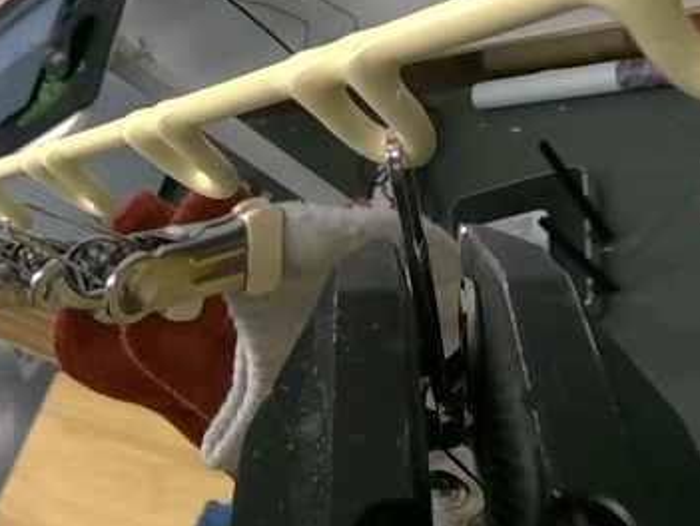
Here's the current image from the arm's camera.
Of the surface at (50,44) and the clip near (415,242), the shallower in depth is the clip near (415,242).
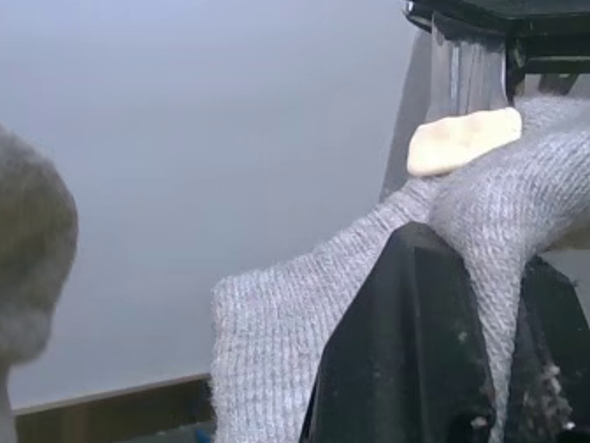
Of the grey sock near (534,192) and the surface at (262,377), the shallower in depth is the grey sock near (534,192).
